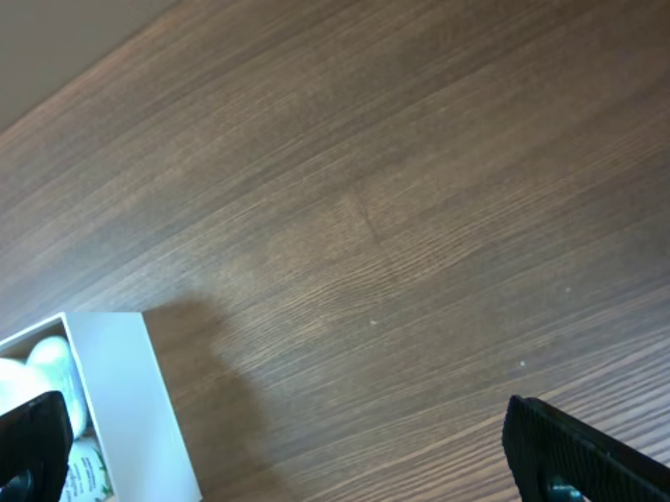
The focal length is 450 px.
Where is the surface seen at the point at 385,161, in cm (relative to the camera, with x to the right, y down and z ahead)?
(4.5, -8.1, 41.2)

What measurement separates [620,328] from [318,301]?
23.6 cm

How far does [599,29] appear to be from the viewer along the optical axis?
394 millimetres

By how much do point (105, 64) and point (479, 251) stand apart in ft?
1.46

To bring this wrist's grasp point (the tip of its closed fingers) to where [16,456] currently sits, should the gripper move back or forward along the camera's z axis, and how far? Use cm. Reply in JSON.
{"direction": "back", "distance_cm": 2.3}

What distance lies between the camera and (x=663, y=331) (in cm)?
35.5

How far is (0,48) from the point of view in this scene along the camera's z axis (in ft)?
1.36

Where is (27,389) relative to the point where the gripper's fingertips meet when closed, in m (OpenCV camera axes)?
(-0.208, 0.063, 0.205)

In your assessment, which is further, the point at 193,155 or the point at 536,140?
the point at 193,155

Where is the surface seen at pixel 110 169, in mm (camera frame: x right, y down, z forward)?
(-241, -88, 467)

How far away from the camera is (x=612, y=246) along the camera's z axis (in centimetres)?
36.9

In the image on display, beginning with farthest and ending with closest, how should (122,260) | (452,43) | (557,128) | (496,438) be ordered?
(122,260), (452,43), (557,128), (496,438)

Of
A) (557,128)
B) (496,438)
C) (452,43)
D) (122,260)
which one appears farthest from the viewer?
(122,260)

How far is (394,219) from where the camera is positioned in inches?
15.90

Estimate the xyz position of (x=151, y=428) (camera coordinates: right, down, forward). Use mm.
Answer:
(-158, 153, 377)

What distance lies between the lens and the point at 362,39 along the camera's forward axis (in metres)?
0.43

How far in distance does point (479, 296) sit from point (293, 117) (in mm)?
235

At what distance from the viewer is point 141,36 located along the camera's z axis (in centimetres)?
48.3

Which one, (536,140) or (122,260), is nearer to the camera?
(536,140)

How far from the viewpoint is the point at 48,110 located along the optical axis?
1.623 ft

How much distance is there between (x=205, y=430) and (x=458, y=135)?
349 mm

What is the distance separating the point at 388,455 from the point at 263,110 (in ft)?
1.10

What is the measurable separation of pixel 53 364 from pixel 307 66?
345 millimetres

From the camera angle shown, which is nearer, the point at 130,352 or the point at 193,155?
the point at 130,352

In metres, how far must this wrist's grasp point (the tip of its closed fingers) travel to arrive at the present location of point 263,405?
0.33

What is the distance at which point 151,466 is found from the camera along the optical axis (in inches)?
14.07

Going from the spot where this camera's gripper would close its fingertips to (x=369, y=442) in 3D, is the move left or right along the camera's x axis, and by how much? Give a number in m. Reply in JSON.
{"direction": "right", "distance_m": 0.036}
